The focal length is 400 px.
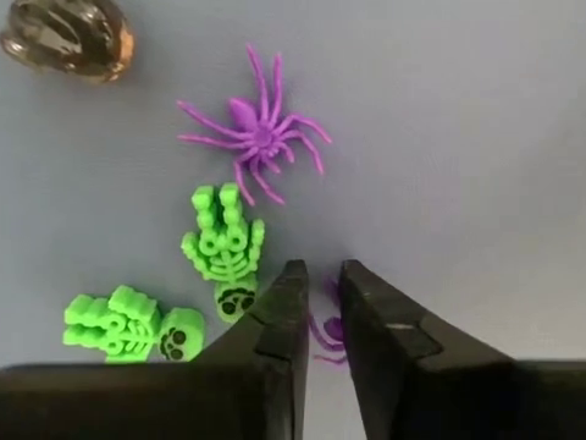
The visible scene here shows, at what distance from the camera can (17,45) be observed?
73 mm

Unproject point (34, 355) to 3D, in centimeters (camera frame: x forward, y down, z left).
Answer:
(10.4, 3.7, 7.0)

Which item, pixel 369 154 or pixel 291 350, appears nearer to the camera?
pixel 291 350

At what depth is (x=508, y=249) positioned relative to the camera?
0.109 metres

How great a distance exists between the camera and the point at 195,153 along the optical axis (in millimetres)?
92

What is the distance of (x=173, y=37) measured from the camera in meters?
0.083

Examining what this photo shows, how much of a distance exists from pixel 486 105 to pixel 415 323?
5.7cm

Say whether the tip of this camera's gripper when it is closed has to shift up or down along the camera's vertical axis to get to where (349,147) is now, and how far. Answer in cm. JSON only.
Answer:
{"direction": "up", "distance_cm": 3.6}

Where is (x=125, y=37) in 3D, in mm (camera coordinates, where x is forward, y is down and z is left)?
(78, -36, 34)

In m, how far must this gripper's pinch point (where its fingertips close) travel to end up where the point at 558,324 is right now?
0.074

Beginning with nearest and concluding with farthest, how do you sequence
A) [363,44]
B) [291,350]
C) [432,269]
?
[291,350]
[363,44]
[432,269]

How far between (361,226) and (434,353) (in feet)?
0.151

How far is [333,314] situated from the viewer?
4.34 inches

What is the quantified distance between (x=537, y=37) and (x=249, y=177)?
0.242ft

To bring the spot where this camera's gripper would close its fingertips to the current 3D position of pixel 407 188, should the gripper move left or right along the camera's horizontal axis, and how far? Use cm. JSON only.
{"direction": "right", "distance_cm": 2.1}

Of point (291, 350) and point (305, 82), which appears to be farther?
point (305, 82)

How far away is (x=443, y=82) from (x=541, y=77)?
0.024 m

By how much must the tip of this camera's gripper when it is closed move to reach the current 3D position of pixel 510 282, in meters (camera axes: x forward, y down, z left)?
(0.004, -0.001, -0.054)

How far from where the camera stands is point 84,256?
0.097m

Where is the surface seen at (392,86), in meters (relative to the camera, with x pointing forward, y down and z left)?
(0.092, -0.031, -0.023)

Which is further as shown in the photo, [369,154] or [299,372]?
[369,154]

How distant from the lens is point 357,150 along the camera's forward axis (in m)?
0.096

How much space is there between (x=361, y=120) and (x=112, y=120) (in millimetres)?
57

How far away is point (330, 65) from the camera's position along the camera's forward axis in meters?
0.089

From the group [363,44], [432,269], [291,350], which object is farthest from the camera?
[432,269]

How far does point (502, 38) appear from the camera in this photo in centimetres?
9.1

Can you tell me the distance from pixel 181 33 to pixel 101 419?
75mm
